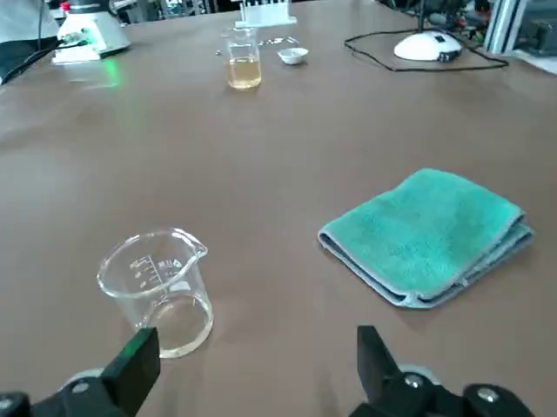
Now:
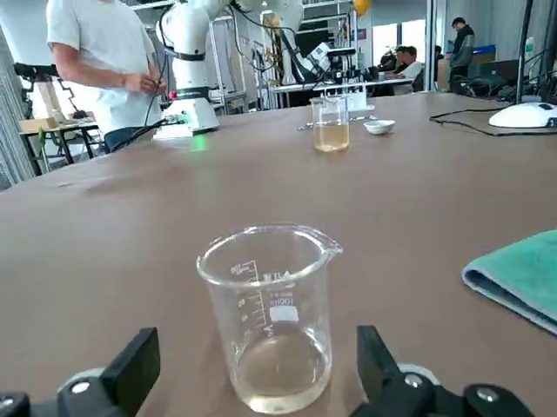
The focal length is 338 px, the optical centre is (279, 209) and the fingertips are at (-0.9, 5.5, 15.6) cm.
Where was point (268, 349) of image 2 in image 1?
[167, 314]
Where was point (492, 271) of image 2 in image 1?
[335, 234]
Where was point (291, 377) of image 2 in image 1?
[184, 333]
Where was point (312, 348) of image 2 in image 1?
[199, 309]
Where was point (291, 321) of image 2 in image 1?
[185, 290]
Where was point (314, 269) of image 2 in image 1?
[187, 270]
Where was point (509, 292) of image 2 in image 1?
[342, 250]
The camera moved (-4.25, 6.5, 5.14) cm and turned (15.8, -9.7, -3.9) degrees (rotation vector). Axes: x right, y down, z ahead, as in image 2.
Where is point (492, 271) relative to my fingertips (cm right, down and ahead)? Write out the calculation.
Match in image 1: (335, 234)
Lens distortion: small
Without the rotation = (335, 234) rotated by (-15.8, 9.7, 3.9) degrees = (397, 342)
Parallax in x = 397 - 492 = -95 px
Pixels from centre = 397 - 279 = 118 px
Depth = (focal length · move right - pixels from centre · move ahead) / parallax = (338 · (-4.25) - 118 · 5.14) / (-95) = (-1436.5 - 606.52) / (-95) = -2043.02 / (-95) = 21.5 cm
Right of the camera = (x - centre x) · depth / focal length = (492 - 279) · 21.5 / 338 = 13.5 cm
Down from the camera = (y - centre y) · depth / focal length = (271 - 209) · 21.5 / 338 = 3.9 cm
From the fingertips = (right, down, depth) - fingertips = (13.5, 3.9, 21.5) - (-0.9, 5.5, 15.6) = (14.4, -1.6, 5.9) cm
If I closed now, would that point be between the fingertips? no
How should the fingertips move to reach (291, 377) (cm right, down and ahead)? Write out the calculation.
Match in image 1: (184, 333)
Lens distortion: small
Without the rotation = (184, 333) rotated by (-15.8, 9.7, 3.9) degrees = (222, 440)
Parallax in x = 222 - 291 = -69 px
Pixels from centre = 222 - 279 = -57 px
Depth = (focal length · move right - pixels from centre · move ahead) / parallax = (338 · (-4.25) - (-57) · 5.14) / (-69) = (-1436.5 - (-292.98)) / (-69) = -1143.52 / (-69) = 16.6 cm
Right of the camera = (x - centre x) · depth / focal length = (291 - 279) · 16.6 / 338 = 0.6 cm
Down from the camera = (y - centre y) · depth / focal length = (377 - 209) · 16.6 / 338 = 8.3 cm
From the fingertips = (right, down, depth) - fingertips = (0.6, 8.3, 16.6) - (-0.9, 5.5, 15.6) = (1.5, 2.8, 1.0) cm
If I closed now, would that point be between the fingertips? no
